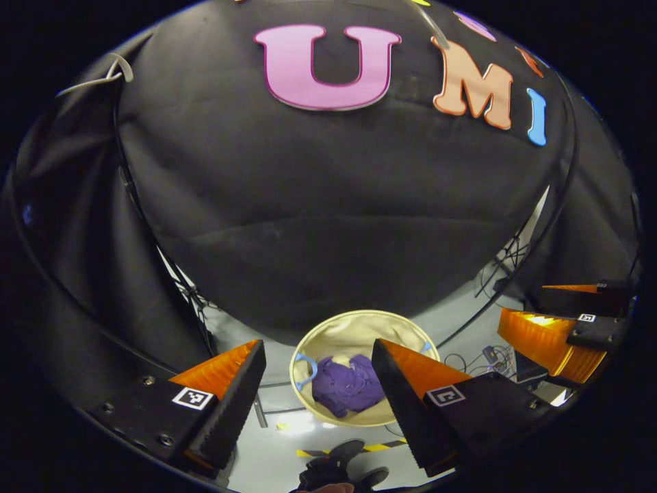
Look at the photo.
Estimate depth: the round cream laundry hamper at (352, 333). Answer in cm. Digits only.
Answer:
57.5
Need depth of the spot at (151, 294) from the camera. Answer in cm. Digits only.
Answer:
44.1
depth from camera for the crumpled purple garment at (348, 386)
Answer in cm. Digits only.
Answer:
52.2
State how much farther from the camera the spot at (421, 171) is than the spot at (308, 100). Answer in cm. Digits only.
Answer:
13.6
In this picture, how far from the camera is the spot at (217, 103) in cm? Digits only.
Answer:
29.0
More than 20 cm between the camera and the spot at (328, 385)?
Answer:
Yes.
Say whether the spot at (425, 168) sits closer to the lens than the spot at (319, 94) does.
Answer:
No.
